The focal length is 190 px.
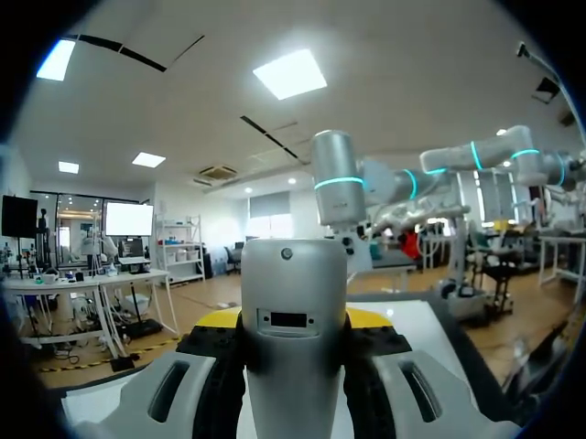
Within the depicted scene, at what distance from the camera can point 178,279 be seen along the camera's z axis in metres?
3.83

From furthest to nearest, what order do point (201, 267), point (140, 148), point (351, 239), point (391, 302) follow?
point (201, 267) > point (140, 148) > point (391, 302) > point (351, 239)

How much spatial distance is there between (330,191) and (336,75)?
200.8 cm

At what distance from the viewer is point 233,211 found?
19.481 ft

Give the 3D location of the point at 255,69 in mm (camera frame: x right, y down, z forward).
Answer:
(-393, -1487, 1354)

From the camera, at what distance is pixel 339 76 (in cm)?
158.3

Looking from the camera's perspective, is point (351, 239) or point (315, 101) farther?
point (315, 101)

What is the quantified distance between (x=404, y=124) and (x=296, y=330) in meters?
3.36

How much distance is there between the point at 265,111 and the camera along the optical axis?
7.150 ft

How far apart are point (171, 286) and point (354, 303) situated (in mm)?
4374

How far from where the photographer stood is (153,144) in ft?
7.54

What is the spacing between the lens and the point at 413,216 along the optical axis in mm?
1424

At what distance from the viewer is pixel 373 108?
2.13 meters

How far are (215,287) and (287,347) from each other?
172.05 inches

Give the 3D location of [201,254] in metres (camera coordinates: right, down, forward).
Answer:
(-2.483, 0.741, 4.576)

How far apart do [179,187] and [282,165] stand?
2.84 meters

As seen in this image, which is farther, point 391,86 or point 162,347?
point 391,86

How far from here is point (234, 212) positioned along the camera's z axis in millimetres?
5996

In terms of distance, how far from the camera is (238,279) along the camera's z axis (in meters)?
4.70

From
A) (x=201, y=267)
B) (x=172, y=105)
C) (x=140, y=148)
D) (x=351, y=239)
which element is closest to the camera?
(x=351, y=239)

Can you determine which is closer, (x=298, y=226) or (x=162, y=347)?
(x=162, y=347)

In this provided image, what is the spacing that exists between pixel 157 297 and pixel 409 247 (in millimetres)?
5219

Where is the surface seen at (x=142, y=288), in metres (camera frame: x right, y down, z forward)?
(-3.436, 1.383, 3.113)
